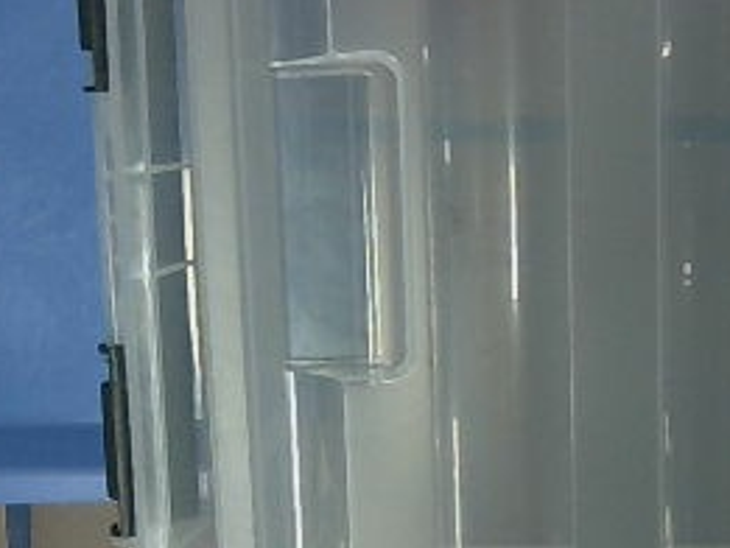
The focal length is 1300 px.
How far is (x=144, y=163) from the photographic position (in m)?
0.327

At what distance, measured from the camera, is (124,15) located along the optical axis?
1.059ft

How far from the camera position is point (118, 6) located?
0.322 meters

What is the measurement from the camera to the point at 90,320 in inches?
20.64

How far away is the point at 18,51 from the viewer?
1.677 feet

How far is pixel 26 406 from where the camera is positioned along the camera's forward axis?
20.97 inches

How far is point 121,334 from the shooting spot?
0.331 metres

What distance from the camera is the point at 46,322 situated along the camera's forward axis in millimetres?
526

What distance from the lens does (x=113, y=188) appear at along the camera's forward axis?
329 mm
